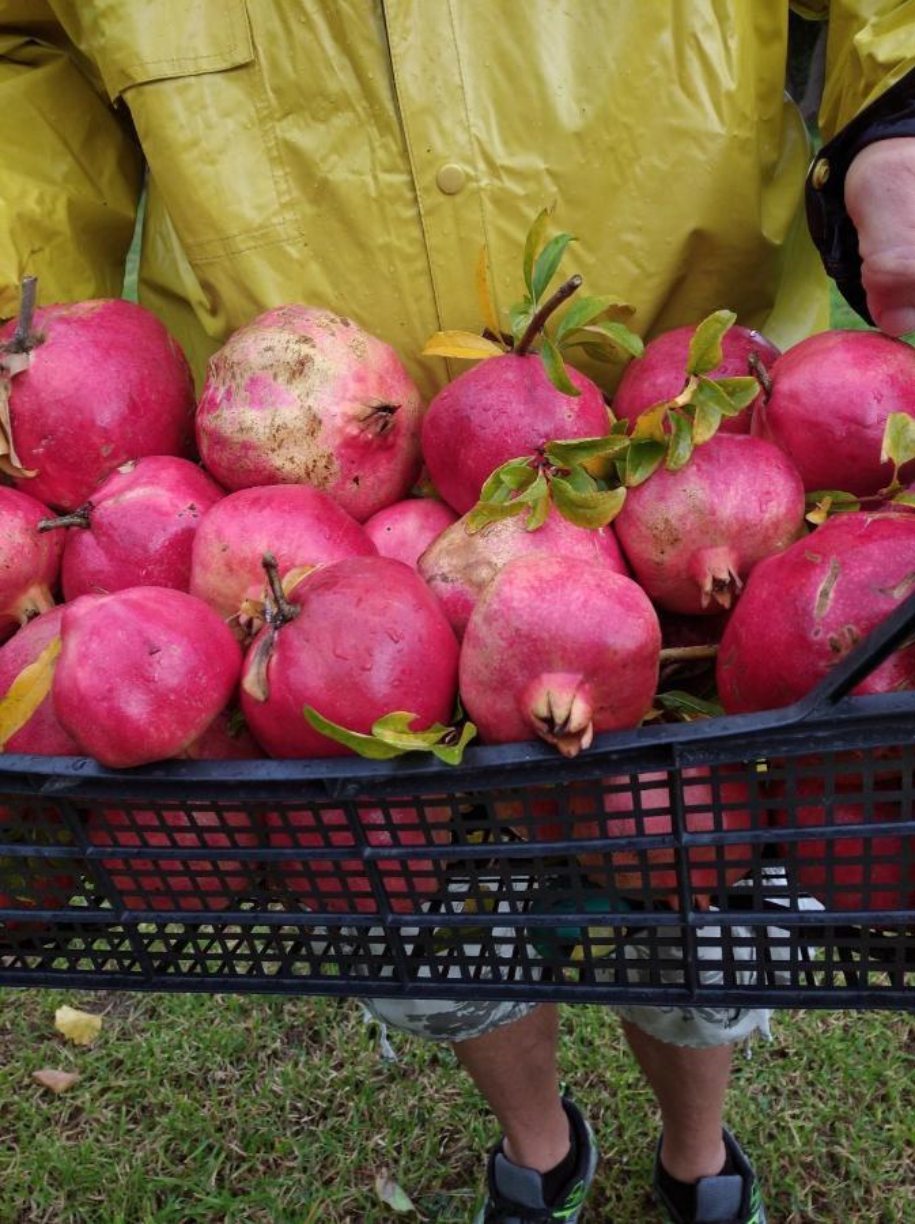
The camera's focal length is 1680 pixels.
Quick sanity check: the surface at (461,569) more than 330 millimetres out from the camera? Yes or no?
yes

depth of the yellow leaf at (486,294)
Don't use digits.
seven hundred thirty-nine millimetres

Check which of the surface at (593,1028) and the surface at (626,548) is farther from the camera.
the surface at (593,1028)

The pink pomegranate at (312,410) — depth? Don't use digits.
seven hundred twenty-one millimetres

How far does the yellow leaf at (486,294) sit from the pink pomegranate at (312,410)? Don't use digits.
ninety-three millimetres

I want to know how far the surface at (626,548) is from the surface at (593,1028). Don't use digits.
four hundred ninety-eight millimetres

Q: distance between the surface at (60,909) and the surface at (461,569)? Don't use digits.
two hundred six millimetres

